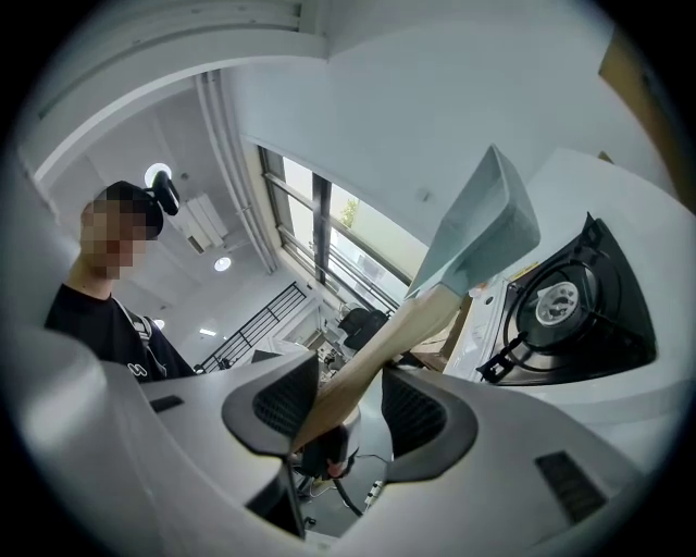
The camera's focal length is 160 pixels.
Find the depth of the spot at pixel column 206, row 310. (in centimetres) 492.2 centimetres.
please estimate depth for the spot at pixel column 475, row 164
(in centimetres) 75.1 centimetres.
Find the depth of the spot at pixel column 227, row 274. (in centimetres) 520.1 centimetres.
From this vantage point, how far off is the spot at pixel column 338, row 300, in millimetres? 4991 millimetres.
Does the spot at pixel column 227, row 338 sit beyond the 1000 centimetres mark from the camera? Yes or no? No.
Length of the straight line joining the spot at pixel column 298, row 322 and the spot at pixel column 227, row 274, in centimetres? 314.5 centimetres.
